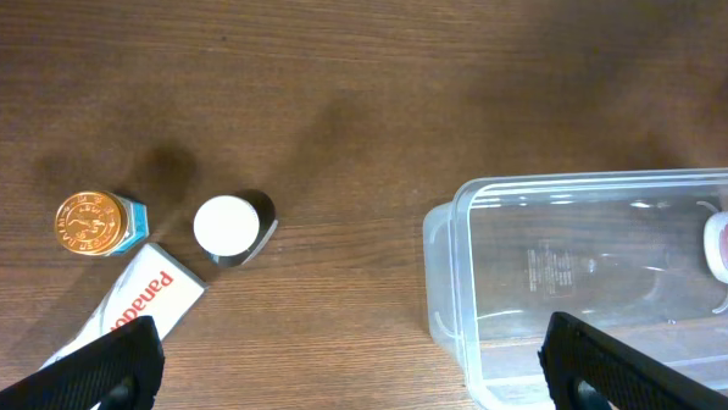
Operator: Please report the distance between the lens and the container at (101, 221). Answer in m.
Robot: 0.239
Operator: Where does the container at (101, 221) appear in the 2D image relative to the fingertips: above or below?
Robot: above
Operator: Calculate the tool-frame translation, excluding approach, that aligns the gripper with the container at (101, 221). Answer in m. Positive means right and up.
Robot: (-0.154, -0.047)
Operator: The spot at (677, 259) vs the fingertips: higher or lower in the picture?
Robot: higher
